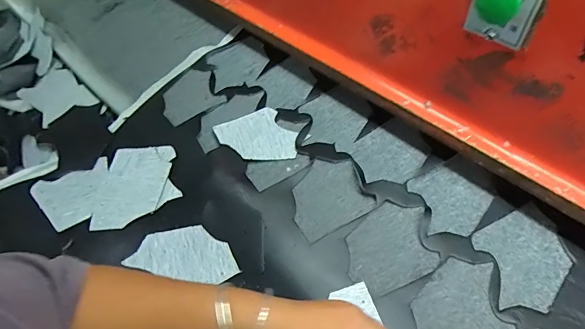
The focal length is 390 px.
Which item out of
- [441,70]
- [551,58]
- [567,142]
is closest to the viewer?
[551,58]

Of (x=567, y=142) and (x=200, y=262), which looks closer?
(x=567, y=142)

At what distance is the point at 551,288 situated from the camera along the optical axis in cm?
44.6

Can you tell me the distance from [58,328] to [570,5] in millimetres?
495

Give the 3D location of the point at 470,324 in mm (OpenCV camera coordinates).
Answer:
(195, 175, 432)

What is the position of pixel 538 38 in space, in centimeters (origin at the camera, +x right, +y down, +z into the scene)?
(23.2, -11.9, 37.2)

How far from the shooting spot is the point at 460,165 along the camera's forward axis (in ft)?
1.782

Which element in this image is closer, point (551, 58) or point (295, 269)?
point (551, 58)

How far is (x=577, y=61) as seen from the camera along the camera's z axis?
36.1 centimetres

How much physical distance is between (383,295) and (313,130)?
26.2cm

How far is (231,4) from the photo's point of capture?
697 mm

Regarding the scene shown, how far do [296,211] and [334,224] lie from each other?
0.054 m

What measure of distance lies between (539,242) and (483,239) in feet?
0.213

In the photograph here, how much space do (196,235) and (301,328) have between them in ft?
0.760

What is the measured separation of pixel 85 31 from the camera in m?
0.799

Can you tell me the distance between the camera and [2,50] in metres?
0.742

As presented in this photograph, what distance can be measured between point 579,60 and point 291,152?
0.354 meters

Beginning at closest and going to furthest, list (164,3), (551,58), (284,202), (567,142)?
(551,58), (567,142), (284,202), (164,3)

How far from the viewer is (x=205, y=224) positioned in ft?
1.713

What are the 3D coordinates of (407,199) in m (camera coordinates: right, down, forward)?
(0.152, 0.047, 0.523)

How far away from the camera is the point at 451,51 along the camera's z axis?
456 millimetres

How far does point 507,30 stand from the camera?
1.271 ft

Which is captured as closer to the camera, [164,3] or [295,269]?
[295,269]
